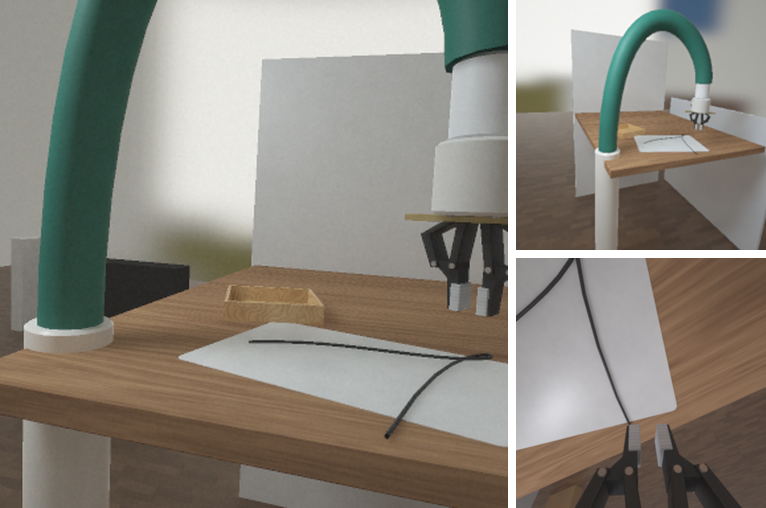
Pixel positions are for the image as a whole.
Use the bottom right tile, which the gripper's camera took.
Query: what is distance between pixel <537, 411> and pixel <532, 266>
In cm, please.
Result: 16.5 centimeters.
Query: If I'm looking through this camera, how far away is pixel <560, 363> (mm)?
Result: 172 millimeters.
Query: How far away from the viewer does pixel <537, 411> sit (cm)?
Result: 20.6 centimeters.
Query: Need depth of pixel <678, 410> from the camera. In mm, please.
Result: 219 millimeters.
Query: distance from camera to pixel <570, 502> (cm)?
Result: 146.0 centimeters.
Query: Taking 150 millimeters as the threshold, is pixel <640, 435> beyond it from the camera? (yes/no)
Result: Yes.
